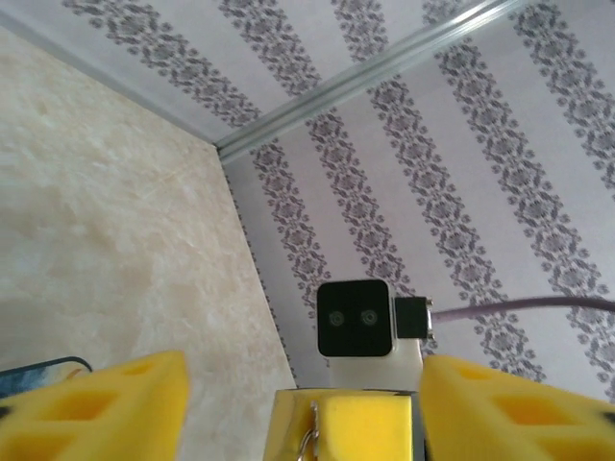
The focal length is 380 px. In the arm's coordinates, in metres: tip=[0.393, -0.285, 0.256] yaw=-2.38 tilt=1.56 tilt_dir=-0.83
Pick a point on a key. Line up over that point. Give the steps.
Key: pixel (309, 437)
Spot straight below the gripper: left of the picture
Offset right in the picture: about 0.028 m
Offset up in the picture: about 0.003 m
Picture right, in the arm's axes = (cos(yaw), sin(yaw)) = (cos(-2.38), sin(-2.38)) = (-0.724, -0.690)
Picture up, in the arm's axes = (-sin(yaw), cos(yaw)) = (0.690, -0.724)
Move = offset right * picture right + offset up * picture up = 0.028 * (-0.724, -0.690) + 0.003 * (0.690, -0.724) = (-0.018, -0.021) m
Goal = tip + move = (0.393, -0.285) + (-0.018, -0.021) = (0.375, -0.306) m
Length of the move = sqrt((-0.018)^2 + (-0.021)^2) = 0.028 m
Lined up before moving (within 0.02 m)? 0.028 >= 0.02, so no
